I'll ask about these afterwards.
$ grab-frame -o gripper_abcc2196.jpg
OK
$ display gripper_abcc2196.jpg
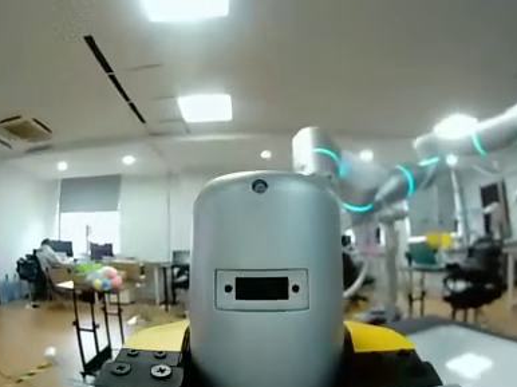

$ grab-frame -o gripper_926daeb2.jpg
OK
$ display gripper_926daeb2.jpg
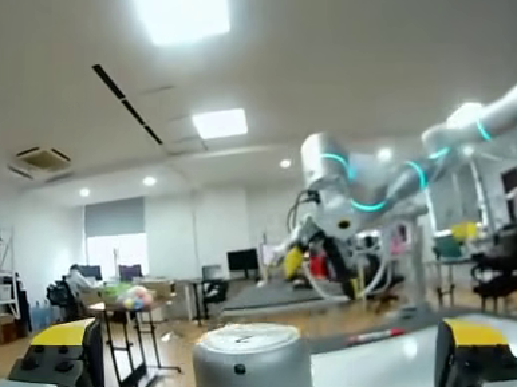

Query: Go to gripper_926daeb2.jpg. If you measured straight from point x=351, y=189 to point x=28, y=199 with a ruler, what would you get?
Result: 5365 mm
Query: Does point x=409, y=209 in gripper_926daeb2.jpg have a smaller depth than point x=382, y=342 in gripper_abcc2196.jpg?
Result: no
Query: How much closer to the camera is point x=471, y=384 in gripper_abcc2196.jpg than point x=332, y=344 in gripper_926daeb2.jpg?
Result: 331 mm
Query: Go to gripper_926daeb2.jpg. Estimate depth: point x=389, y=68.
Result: 2528 mm
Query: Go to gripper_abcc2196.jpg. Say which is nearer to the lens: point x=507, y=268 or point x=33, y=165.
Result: point x=507, y=268
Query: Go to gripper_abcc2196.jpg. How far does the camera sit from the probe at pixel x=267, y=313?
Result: 72 mm
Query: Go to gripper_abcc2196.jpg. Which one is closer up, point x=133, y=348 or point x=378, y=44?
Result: point x=133, y=348
